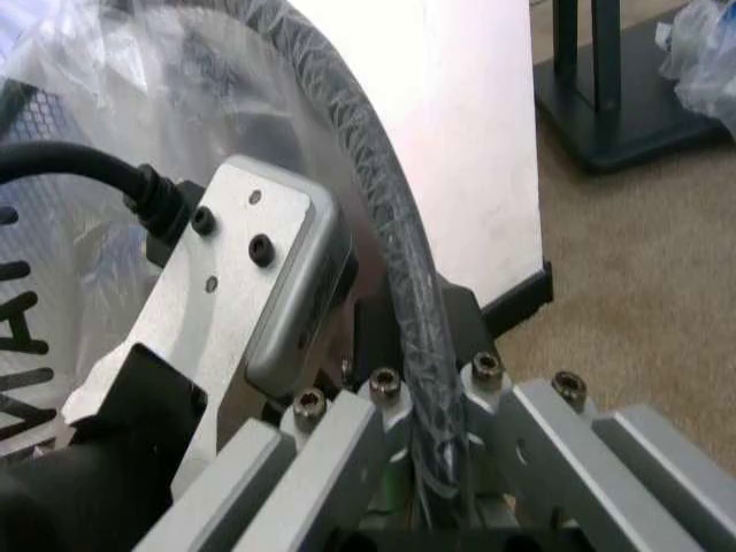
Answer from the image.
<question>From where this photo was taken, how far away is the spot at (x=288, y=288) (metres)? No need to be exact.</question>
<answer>Roughly 0.12m.</answer>
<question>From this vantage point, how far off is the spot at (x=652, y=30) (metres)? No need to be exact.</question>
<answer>Maybe 0.82m.</answer>
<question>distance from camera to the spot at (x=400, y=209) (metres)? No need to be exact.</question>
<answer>It's roughly 0.10m from the lens.</answer>
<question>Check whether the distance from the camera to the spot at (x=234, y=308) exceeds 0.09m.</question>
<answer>Yes</answer>
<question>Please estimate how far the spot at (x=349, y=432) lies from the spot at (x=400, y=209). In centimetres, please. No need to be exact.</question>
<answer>I get 4cm.</answer>
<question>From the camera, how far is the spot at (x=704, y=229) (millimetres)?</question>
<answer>Depth: 551mm.</answer>
